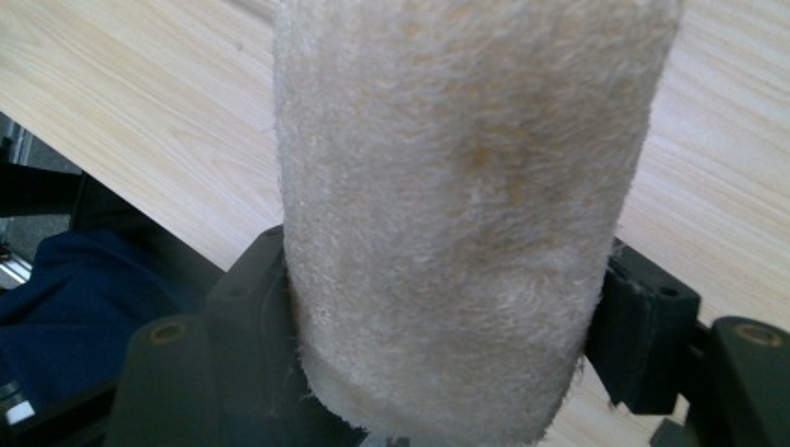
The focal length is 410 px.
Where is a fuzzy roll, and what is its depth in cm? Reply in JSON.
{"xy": [466, 215], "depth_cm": 5.5}
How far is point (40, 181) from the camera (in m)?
0.497
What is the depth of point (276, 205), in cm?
28.6
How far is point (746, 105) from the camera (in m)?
0.209
